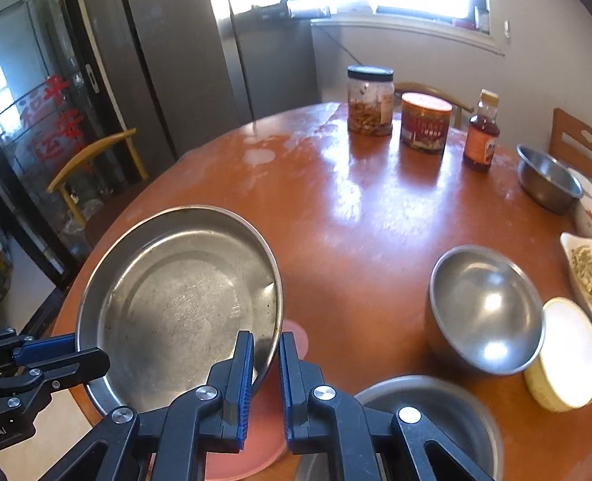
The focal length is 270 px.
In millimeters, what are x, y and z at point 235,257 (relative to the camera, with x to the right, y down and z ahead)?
(-35, 9, 155)

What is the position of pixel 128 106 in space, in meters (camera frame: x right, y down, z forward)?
(-0.880, -0.762, 1.156)

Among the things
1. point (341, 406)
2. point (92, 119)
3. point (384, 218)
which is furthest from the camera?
point (92, 119)

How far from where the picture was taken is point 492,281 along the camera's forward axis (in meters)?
0.20

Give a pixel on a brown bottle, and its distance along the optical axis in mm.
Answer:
[482,136], 376 mm

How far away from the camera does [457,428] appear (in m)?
0.14

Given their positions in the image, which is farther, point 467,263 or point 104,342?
point 467,263

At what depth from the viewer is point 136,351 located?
140 millimetres

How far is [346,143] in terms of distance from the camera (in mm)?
499

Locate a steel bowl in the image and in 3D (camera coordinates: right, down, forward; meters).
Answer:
[486,306], at (0.171, 0.053, 0.196)

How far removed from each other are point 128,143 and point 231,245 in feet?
4.22

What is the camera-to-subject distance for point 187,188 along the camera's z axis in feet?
1.41

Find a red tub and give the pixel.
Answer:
(426, 124)

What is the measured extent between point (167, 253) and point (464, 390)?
0.747ft

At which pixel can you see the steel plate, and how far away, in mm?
(179, 298), 154 mm

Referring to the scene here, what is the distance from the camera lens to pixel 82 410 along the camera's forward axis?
17.1 cm

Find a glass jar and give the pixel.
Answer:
[370, 103]

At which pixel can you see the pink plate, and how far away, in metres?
(256, 435), 0.149 metres

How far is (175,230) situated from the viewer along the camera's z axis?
16.8cm

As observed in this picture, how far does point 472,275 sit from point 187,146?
123.3 cm

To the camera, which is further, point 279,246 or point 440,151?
point 440,151

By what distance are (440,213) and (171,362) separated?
0.36 meters

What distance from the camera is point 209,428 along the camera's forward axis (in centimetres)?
6.2
